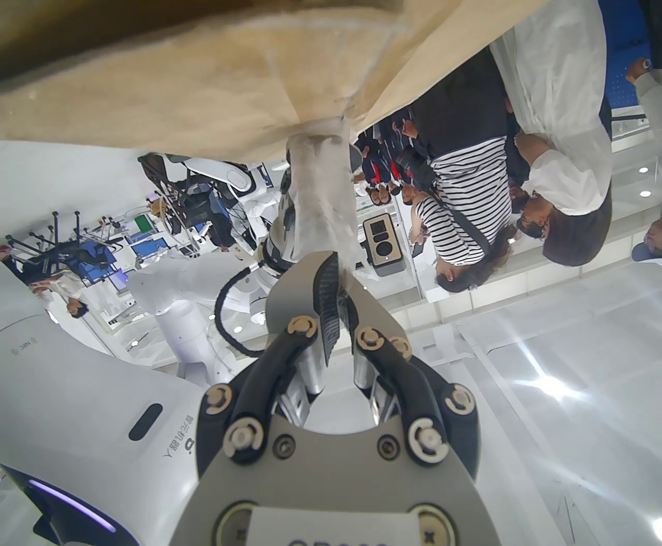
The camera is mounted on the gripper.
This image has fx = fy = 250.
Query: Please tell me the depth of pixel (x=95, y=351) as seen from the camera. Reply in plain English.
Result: 0.434 metres.
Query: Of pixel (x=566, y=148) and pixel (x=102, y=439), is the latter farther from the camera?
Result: No.
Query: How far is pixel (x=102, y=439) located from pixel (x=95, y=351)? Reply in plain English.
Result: ~0.171 metres
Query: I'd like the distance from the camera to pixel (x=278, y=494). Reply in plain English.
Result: 0.051 metres, roughly.
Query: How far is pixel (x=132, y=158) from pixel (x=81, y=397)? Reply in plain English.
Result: I get 2.678 metres.
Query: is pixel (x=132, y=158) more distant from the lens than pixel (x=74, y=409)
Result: Yes.
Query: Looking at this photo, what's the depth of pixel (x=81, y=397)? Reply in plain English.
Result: 0.361 metres.
